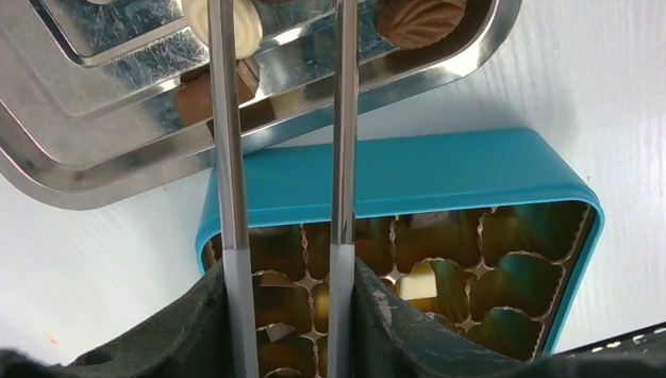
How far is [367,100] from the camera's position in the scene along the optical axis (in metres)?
0.217

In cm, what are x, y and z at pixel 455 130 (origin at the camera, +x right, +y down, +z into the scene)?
(6.3, -3.0, 24.3)

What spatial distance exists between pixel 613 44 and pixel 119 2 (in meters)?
0.224

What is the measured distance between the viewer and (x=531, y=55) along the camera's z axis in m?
0.225

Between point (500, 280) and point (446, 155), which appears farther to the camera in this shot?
point (500, 280)

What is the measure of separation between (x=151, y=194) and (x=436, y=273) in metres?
0.164

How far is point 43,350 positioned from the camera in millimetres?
317

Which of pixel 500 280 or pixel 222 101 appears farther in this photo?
pixel 500 280

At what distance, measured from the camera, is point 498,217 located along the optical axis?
24.5 cm

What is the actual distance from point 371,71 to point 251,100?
5.8 centimetres

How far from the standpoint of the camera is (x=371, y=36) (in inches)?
8.26

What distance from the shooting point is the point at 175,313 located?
0.092 m

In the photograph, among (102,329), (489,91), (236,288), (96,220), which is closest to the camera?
(236,288)

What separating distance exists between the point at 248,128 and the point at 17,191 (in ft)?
0.452

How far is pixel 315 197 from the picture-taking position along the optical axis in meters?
0.202

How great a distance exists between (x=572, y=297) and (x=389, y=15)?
6.40 inches

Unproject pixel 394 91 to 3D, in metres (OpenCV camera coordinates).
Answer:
(0.027, -0.045, 0.216)

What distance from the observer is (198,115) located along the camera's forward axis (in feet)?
0.668

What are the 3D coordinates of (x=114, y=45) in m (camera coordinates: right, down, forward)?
(-0.099, -0.065, 0.201)

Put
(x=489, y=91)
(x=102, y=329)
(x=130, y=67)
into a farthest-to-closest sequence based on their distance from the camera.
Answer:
(x=102, y=329)
(x=489, y=91)
(x=130, y=67)

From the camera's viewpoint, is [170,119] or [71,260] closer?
[170,119]

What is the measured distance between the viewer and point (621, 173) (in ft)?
0.883

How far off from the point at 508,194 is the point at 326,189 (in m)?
0.077
